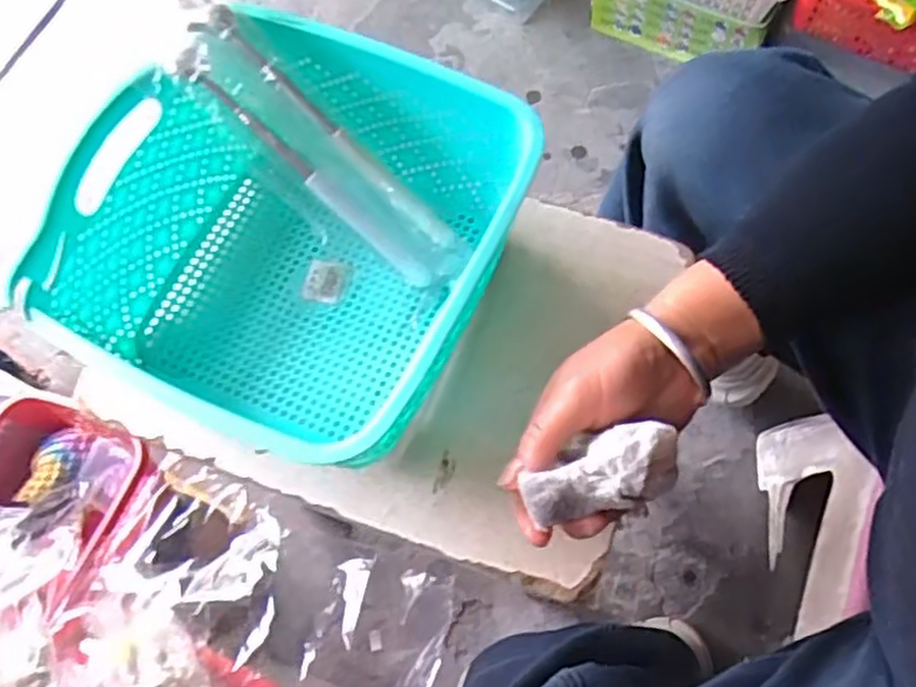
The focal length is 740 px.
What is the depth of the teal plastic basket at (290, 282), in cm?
42.2
